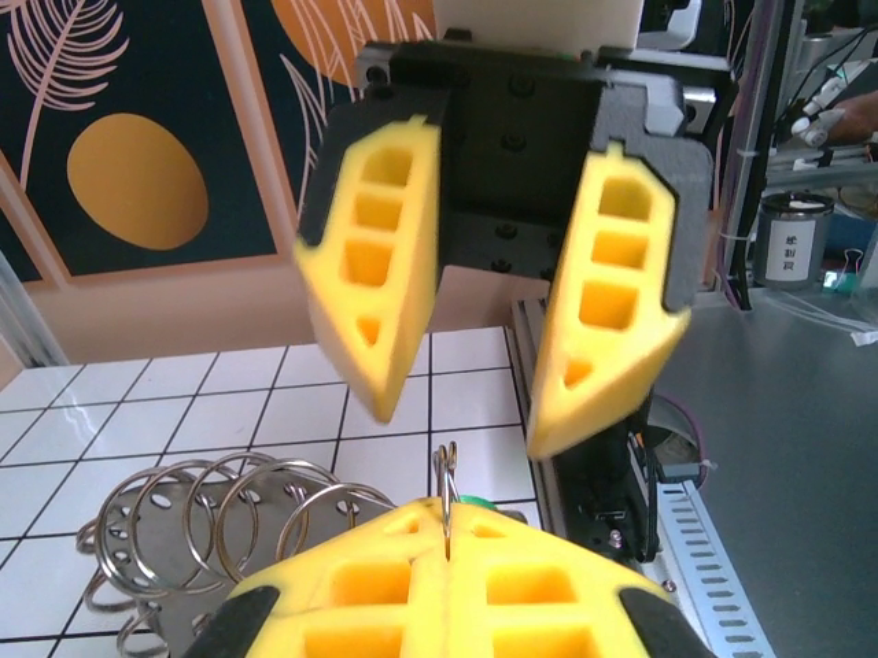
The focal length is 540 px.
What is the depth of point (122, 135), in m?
0.668
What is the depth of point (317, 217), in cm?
11.7
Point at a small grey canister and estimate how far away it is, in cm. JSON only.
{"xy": [793, 218], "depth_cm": 67.4}
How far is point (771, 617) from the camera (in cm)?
38.6
